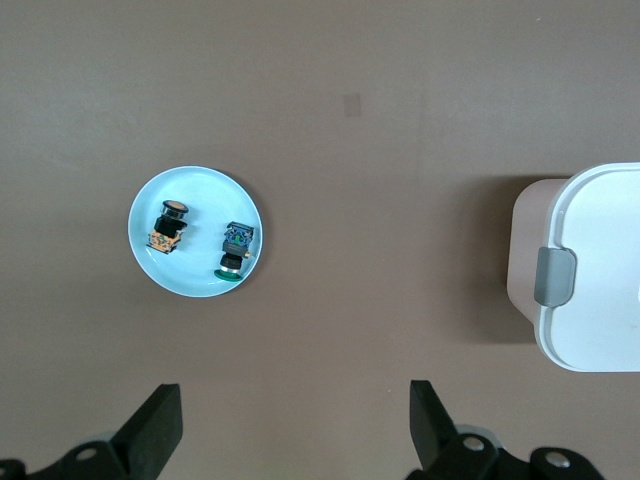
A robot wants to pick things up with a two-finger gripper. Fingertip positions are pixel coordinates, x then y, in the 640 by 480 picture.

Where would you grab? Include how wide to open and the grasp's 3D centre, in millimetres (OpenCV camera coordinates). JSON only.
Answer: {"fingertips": [[214, 256], [238, 291]], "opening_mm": 63, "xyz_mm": [-139, 43, 558]}

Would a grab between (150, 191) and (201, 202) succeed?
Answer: No

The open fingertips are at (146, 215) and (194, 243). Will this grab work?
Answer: Yes

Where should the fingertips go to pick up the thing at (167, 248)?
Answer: [[153, 217], [192, 234]]

